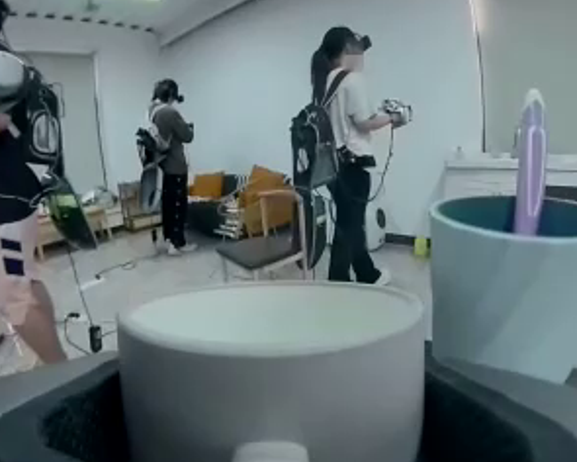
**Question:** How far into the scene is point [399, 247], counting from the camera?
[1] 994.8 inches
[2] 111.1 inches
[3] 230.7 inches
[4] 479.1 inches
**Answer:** [2]

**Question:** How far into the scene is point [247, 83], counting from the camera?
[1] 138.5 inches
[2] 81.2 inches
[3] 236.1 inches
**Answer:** [1]

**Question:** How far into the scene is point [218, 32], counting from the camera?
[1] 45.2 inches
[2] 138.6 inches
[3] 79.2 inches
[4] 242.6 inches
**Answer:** [2]

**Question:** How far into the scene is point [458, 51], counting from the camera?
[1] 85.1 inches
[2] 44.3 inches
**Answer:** [1]

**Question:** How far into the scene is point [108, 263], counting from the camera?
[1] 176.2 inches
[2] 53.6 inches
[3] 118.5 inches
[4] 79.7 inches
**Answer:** [3]

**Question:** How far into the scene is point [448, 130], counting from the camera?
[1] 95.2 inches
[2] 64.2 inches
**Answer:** [1]

